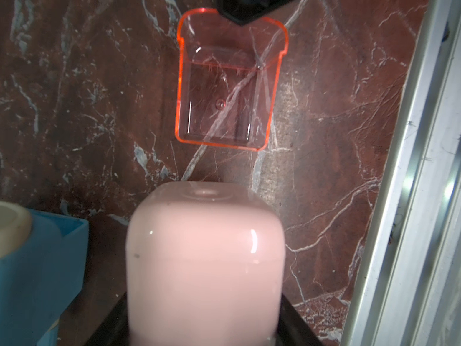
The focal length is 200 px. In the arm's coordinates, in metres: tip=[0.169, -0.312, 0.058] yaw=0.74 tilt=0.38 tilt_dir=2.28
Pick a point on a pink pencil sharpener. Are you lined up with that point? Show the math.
Pink pencil sharpener: pixel (205, 268)
Spot straight below the gripper: (200, 242)
Gap right in the picture ~ 0.002 m
Gap up in the picture ~ 0.026 m, ignoring height (the point only appears below the landing spot because of the viewpoint)
Picture right, in the arm's axes = (cos(yaw), sin(yaw)) = (cos(0.74), sin(0.74)) = (0.738, 0.674)
Picture up, in the arm's axes = (-sin(yaw), cos(yaw)) = (-0.674, 0.738)
Move = gap right * picture right + gap up * picture up = 0.002 * (0.738, 0.674) + 0.026 * (-0.674, 0.738) = (-0.016, 0.021) m
New position = tip + move = (0.169, -0.312) + (-0.016, 0.021) = (0.153, -0.291) m
Length of the move = sqrt((-0.016)**2 + 0.021**2) = 0.026 m
Lined up (within 0.02 m)? 0.026 >= 0.02, so no
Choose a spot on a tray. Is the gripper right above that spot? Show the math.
Tray: pixel (228, 90)
Spot straight below the gripper: (200, 242)
Gap right in the picture ~ 0.020 m
Gap up in the picture ~ 0.099 m
Picture right, in the arm's axes = (cos(yaw), sin(yaw)) = (cos(0.74), sin(0.74)) = (0.738, 0.674)
Picture up, in the arm's axes = (-sin(yaw), cos(yaw)) = (-0.674, 0.738)
Move = gap right * picture right + gap up * picture up = 0.020 * (0.738, 0.674) + 0.099 * (-0.674, 0.738) = (-0.052, 0.087) m
New position = tip + move = (0.169, -0.312) + (-0.052, 0.087) = (0.117, -0.225) m
Length of the move = sqrt((-0.052)**2 + 0.087**2) = 0.101 m
Lined up (within 0.02 m)? 0.101 >= 0.02, so no
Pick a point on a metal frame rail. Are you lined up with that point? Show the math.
Metal frame rail: pixel (423, 212)
Spot straight below the gripper: (200, 242)
Gap right in the picture ~ 0.161 m
Gap up in the picture ~ 0.019 m
Picture right, in the arm's axes = (cos(yaw), sin(yaw)) = (cos(0.74), sin(0.74)) = (0.738, 0.674)
Picture up, in the arm's axes = (-sin(yaw), cos(yaw)) = (-0.674, 0.738)
Move = gap right * picture right + gap up * picture up = 0.161 * (0.738, 0.674) + 0.019 * (-0.674, 0.738) = (0.106, 0.123) m
New position = tip + move = (0.169, -0.312) + (0.106, 0.123) = (0.275, -0.189) m
Length of the move = sqrt(0.106**2 + 0.123**2) = 0.162 m
Lined up (within 0.02 m)? 0.162 >= 0.02, so no
